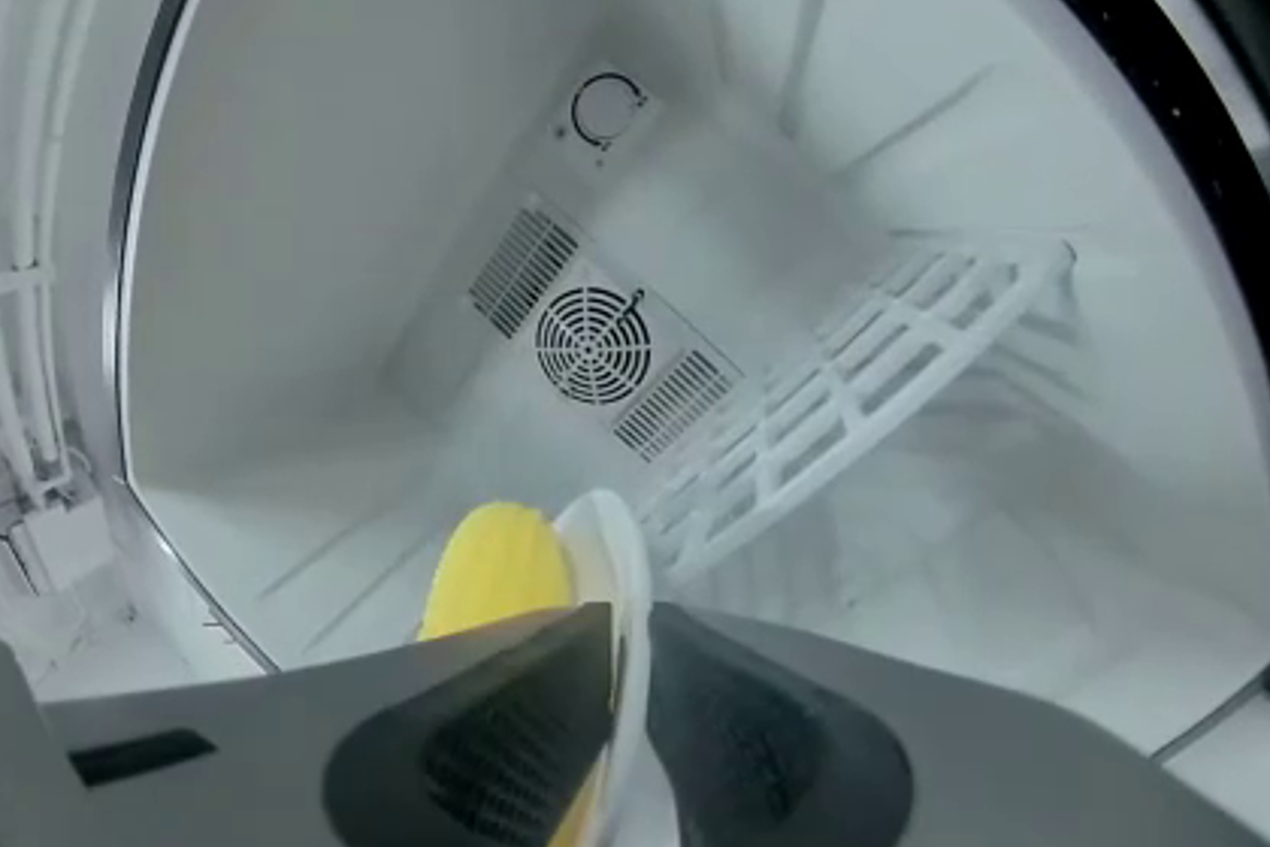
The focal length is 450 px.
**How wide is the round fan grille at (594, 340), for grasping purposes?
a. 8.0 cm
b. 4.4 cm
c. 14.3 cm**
a. 8.0 cm

